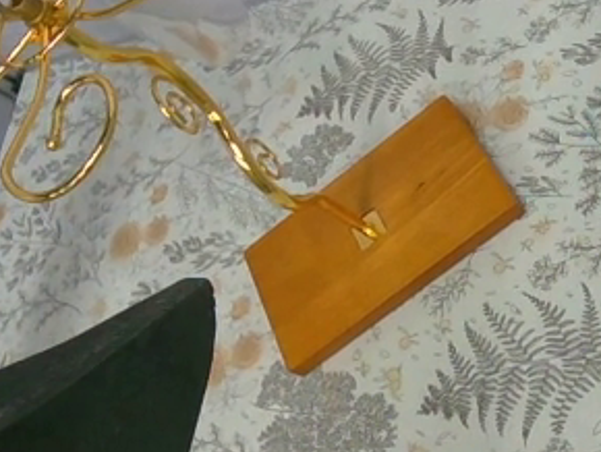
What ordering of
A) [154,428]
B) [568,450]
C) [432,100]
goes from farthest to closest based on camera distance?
[432,100] → [568,450] → [154,428]

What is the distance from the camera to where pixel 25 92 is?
104.1 centimetres

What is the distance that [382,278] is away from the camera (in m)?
0.60

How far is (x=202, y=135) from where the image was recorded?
808 mm

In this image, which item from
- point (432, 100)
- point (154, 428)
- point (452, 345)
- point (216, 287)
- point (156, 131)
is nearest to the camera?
point (154, 428)

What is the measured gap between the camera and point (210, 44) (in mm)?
851

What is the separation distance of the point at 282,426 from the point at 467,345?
16.1 cm

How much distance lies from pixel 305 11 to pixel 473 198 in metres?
0.31

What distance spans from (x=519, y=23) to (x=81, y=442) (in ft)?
1.95

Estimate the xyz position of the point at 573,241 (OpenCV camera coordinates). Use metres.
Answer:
(0.187, 0.011, 0.538)

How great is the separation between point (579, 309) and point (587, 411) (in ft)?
0.22

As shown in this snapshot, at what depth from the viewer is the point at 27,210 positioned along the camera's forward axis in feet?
3.06

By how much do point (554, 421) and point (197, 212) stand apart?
0.39 metres

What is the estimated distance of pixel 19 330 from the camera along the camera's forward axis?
2.836ft

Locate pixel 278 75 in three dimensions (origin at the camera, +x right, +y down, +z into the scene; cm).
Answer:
(-1.9, -14.2, 77.6)

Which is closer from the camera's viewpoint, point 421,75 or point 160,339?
point 160,339

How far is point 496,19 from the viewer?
0.65 m

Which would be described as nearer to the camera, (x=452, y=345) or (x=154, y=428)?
(x=154, y=428)

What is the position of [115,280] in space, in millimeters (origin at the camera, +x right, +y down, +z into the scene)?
(-170, 51, 807)

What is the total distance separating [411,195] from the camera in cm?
61.0

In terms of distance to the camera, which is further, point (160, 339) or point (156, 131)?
point (156, 131)

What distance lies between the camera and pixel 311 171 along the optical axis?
0.71 m

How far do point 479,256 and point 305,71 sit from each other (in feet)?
0.89
